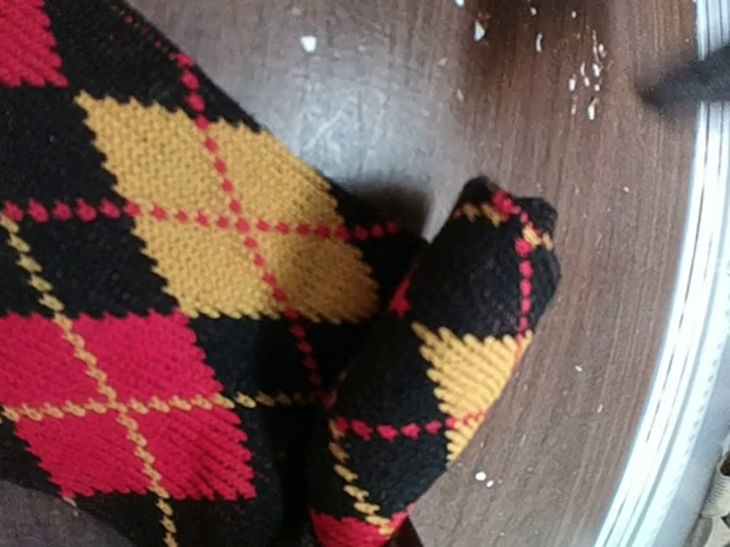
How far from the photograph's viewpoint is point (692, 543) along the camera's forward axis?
0.397m

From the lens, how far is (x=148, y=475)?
0.225 ft

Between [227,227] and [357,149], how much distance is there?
31 millimetres

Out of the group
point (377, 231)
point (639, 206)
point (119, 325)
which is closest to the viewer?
point (119, 325)

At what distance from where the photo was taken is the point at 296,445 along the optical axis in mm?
81

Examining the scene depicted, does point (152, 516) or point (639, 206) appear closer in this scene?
point (152, 516)

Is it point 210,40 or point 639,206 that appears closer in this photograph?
point 210,40

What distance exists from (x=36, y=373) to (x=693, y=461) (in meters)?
0.415

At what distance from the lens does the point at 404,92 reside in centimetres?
9.1

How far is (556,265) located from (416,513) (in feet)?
0.271

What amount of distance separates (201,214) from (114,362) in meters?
0.026

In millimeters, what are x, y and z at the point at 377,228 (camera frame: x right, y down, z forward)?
(2, -8, 84)

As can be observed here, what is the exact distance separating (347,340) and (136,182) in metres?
0.044

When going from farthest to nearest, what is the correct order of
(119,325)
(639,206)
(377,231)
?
(639,206), (377,231), (119,325)

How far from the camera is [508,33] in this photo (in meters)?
0.105

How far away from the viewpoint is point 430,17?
92 millimetres

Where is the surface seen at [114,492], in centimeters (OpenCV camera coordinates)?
(-4.1, 3.7, 6.6)

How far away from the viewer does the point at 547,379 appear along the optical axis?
0.140 m

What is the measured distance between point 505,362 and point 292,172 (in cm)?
4.5

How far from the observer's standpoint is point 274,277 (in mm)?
76

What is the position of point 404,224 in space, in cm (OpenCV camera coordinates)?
(0.8, -1.0, 9.7)

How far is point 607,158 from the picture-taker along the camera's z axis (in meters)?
0.139

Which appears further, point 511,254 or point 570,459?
point 570,459
